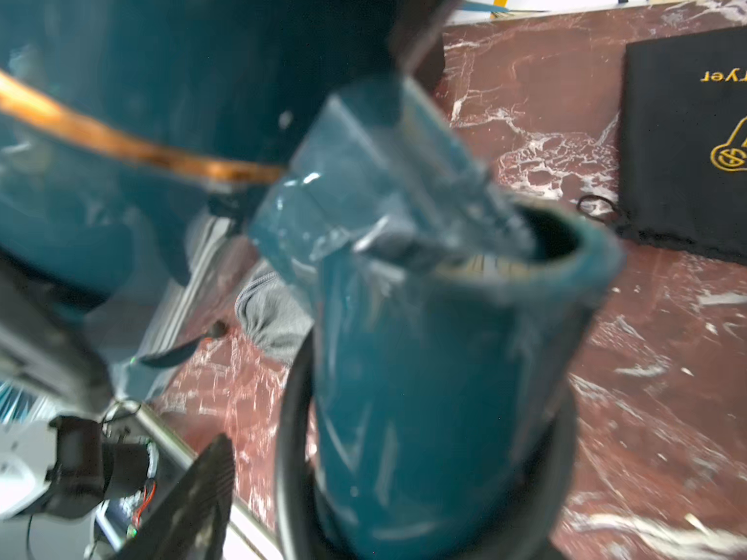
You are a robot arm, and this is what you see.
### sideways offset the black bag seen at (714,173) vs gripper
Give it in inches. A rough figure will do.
14 in to the right

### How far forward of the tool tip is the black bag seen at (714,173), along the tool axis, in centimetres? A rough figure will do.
25 cm

